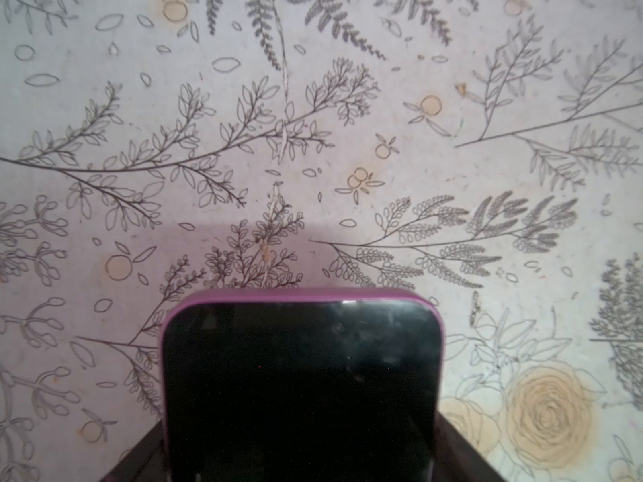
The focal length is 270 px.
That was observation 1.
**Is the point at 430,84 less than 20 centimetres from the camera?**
Yes

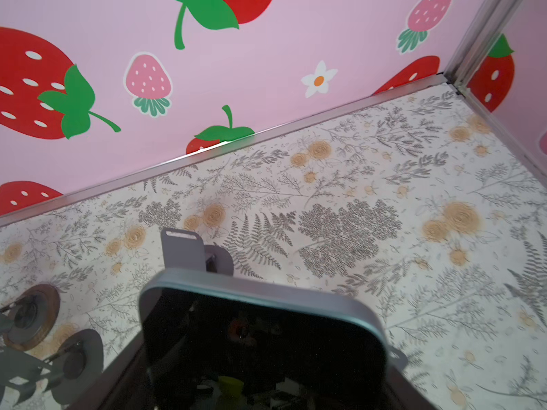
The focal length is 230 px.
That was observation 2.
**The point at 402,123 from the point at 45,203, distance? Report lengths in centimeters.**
I get 72.9 centimetres.

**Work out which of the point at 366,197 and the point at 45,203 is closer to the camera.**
That's the point at 366,197.

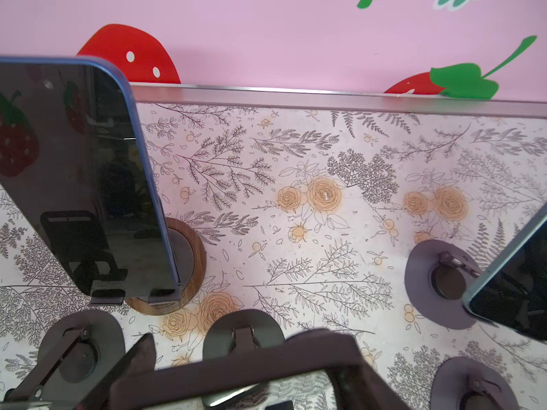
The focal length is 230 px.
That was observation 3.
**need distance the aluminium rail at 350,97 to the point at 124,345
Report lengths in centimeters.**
Straight line: 37.9 centimetres.

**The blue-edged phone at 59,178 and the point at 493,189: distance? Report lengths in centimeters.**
Close to 41.8 centimetres.

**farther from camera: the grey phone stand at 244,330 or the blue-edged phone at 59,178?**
The grey phone stand is farther.

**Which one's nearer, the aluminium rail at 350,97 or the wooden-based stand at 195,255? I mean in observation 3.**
The closer one is the wooden-based stand.

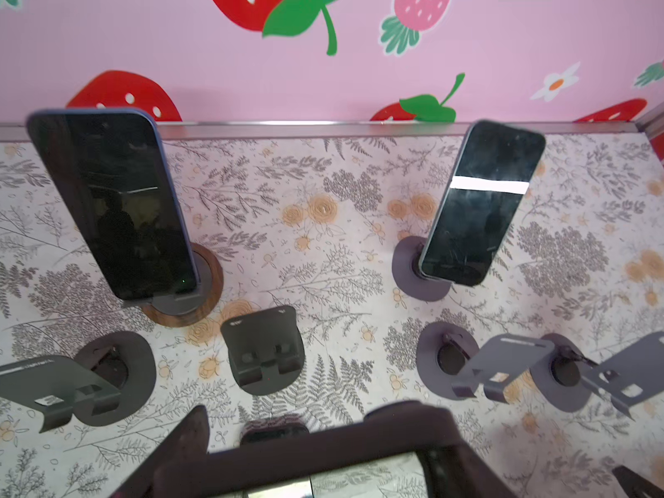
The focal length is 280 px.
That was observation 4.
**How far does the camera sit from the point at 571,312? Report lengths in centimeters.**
39.8 centimetres, roughly.

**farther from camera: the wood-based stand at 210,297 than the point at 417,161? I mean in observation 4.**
No

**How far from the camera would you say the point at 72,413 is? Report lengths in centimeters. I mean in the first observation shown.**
The point at 72,413 sits about 8.8 centimetres away.

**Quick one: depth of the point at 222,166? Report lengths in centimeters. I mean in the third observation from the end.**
Looks like 42.9 centimetres.

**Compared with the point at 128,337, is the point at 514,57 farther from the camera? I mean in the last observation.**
Yes

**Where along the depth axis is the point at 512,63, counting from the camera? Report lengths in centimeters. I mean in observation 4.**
42.1 centimetres, roughly.

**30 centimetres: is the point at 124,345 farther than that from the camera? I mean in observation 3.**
No

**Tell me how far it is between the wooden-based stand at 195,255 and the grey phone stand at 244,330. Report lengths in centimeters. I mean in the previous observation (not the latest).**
I get 8.5 centimetres.

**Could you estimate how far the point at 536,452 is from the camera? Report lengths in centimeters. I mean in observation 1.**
The camera is 11.1 centimetres from the point at 536,452.

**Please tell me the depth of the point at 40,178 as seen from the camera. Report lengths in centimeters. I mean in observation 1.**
Depth: 9.3 centimetres.

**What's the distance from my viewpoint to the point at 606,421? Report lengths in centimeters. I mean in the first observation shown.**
Maybe 11.6 centimetres.

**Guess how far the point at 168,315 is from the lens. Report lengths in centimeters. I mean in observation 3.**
It's roughly 21.7 centimetres from the lens.

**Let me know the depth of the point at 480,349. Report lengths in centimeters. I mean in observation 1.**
About 11.1 centimetres.

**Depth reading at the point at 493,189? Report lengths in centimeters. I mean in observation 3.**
The camera is 31.2 centimetres from the point at 493,189.

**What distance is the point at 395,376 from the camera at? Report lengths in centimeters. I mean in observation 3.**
23.5 centimetres.

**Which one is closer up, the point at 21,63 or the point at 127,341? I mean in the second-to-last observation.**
Should be the point at 21,63.

